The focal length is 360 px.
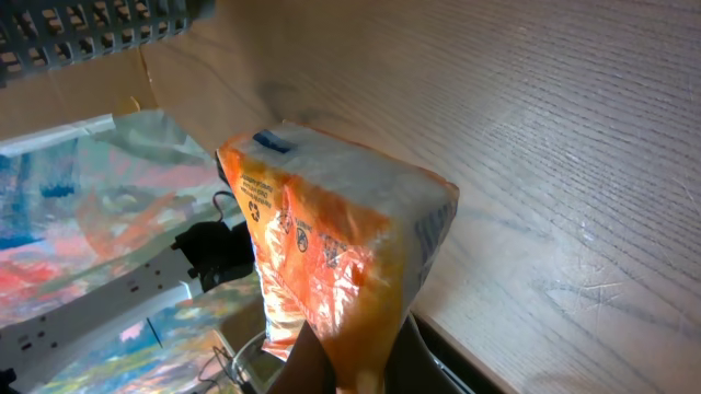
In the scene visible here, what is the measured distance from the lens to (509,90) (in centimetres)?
24.0

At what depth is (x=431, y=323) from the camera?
1.354 ft

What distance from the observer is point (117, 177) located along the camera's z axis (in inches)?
36.94

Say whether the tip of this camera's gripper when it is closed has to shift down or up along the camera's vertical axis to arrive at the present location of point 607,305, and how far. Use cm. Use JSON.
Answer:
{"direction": "down", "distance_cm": 4.4}

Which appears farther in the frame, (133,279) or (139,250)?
(139,250)

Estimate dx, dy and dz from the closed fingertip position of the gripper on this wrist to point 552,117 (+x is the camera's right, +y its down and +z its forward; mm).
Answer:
(132, -85, 132)

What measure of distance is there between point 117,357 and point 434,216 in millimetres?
1476

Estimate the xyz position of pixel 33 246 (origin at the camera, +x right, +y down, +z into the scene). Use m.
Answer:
(-0.774, 0.127, 0.867)

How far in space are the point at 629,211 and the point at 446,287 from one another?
0.188 meters

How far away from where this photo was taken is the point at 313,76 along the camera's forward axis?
386mm

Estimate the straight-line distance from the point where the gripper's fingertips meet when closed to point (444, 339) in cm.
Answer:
35.9

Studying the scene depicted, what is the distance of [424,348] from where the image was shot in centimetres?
6.6

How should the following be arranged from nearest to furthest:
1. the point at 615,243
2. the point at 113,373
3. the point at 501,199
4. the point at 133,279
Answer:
the point at 615,243, the point at 501,199, the point at 133,279, the point at 113,373

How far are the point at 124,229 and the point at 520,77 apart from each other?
1097 millimetres

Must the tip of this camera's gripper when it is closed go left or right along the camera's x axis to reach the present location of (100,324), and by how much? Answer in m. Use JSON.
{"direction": "left", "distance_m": 0.281}

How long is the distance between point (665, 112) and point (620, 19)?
0.054 m

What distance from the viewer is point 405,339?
70 mm

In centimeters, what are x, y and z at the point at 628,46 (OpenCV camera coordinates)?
(14.8, -7.9, 18.5)

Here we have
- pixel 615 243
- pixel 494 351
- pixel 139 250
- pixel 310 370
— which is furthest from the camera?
pixel 139 250

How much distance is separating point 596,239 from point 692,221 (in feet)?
0.166

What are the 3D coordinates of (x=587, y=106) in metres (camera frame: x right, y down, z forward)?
(0.144, -0.053, 0.210)

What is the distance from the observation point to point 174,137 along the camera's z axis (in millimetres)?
996

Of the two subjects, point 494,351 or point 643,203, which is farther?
point 494,351

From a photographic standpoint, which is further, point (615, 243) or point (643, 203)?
point (615, 243)

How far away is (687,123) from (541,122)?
0.071 m

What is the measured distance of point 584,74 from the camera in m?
0.205

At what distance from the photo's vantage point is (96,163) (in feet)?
2.911
